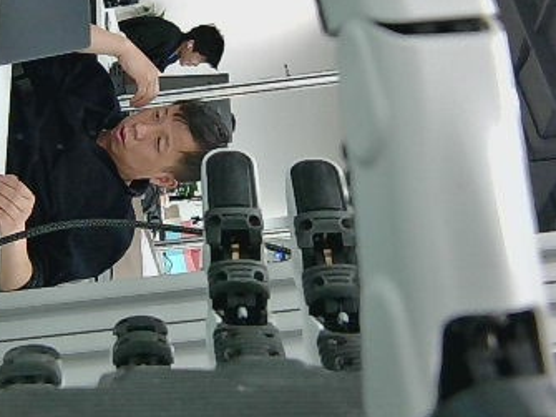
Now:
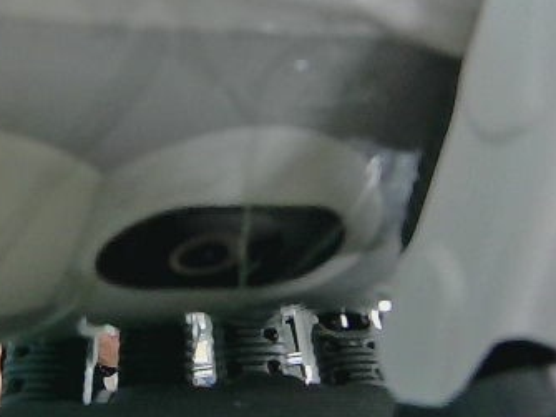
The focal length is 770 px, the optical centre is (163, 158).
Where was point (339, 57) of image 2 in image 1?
out of view
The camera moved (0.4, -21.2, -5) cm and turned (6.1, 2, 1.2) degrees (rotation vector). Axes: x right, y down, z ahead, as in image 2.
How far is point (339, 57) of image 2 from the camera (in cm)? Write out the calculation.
Match in image 1: out of view, so can't triangulate
Depth ≈ 12.9 cm
